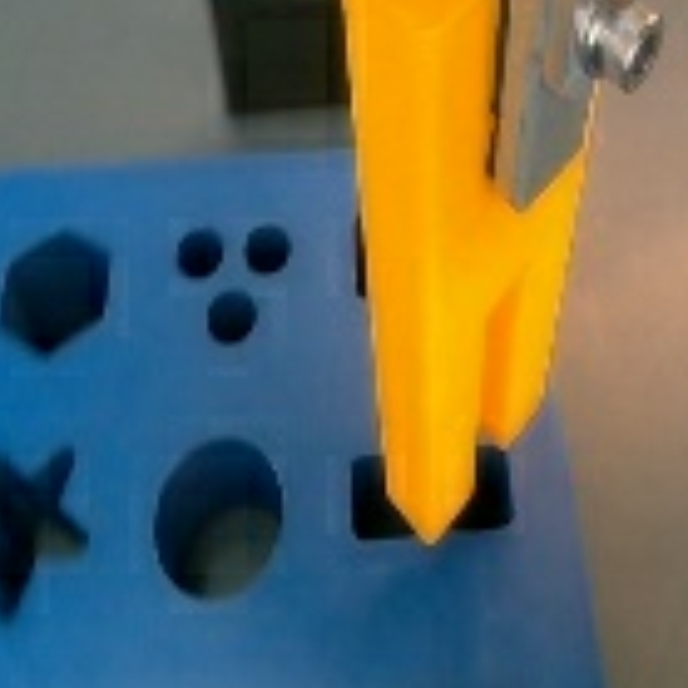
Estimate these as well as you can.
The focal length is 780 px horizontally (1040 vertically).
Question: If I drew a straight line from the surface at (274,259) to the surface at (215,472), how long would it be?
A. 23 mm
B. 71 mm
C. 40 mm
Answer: B. 71 mm

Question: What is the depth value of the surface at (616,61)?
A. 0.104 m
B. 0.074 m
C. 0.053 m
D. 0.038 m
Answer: A. 0.104 m

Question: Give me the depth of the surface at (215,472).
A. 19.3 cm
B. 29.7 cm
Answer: B. 29.7 cm

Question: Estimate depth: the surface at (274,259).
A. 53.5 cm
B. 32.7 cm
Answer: B. 32.7 cm

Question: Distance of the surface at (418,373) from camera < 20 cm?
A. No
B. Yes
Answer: B. Yes

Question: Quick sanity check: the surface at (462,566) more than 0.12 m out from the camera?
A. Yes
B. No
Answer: A. Yes

